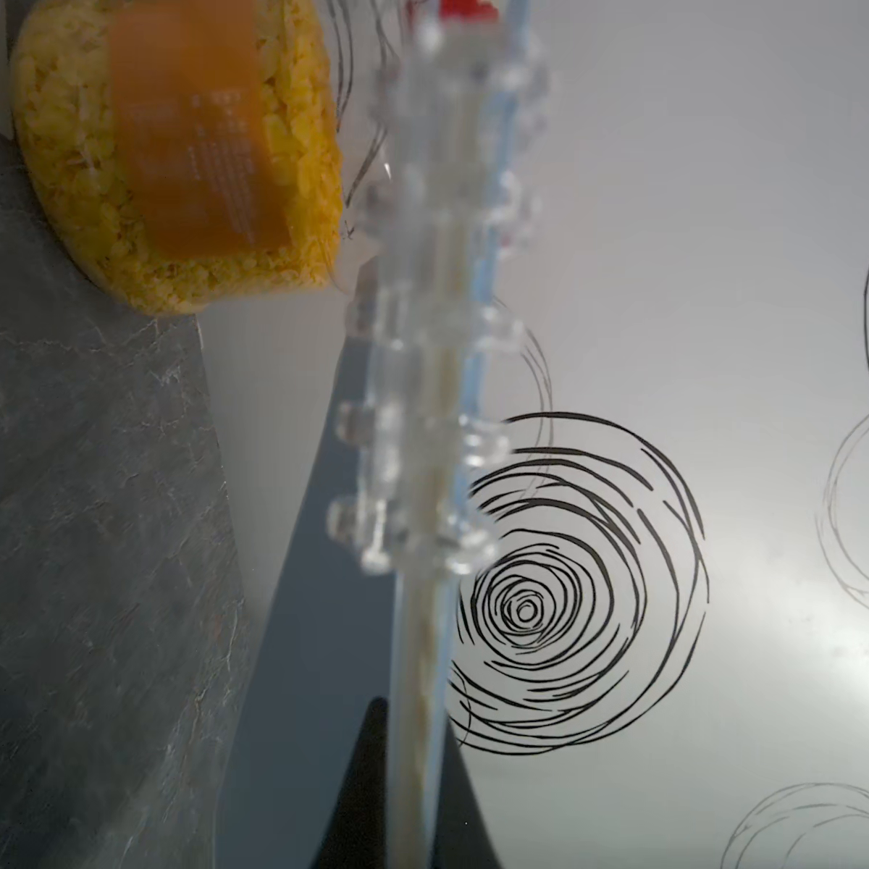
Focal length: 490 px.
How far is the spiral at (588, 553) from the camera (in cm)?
46.5
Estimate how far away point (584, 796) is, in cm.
50.1
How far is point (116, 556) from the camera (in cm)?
24.0
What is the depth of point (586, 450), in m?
0.430
